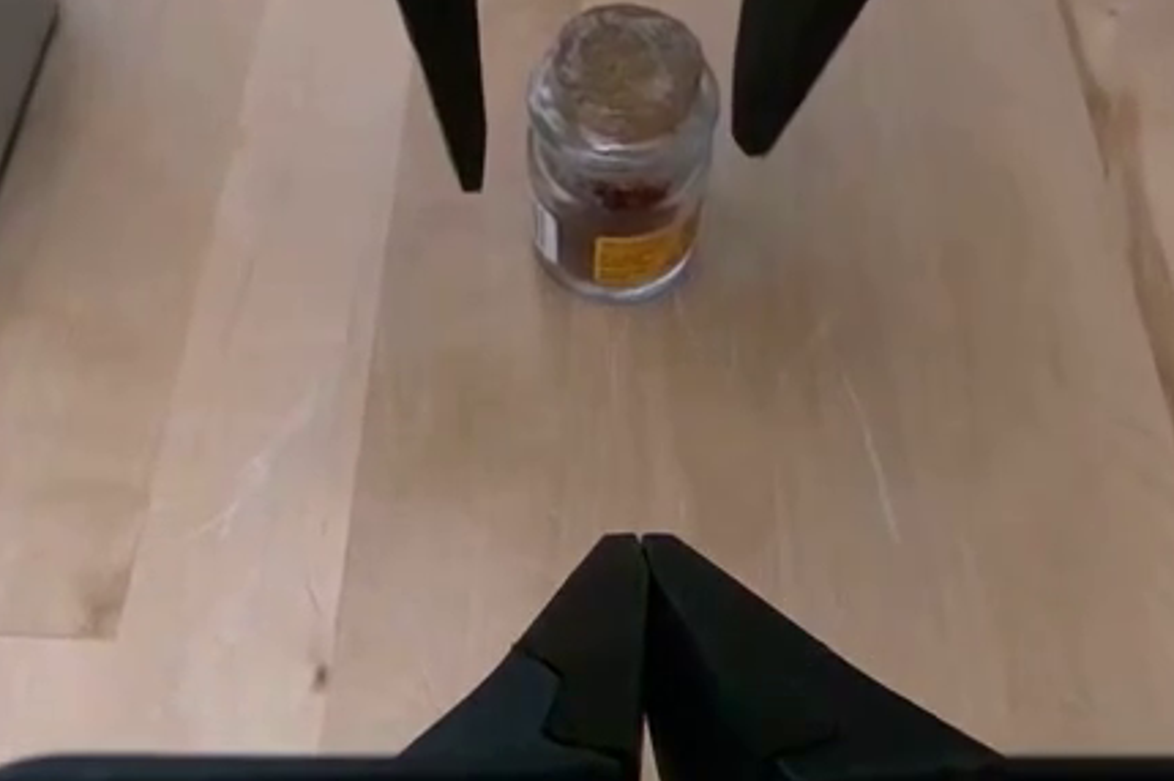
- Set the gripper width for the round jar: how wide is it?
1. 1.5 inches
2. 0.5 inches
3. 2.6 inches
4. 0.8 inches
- 1
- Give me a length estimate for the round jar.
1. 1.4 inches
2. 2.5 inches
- 2
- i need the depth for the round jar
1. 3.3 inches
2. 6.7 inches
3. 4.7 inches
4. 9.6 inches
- 2
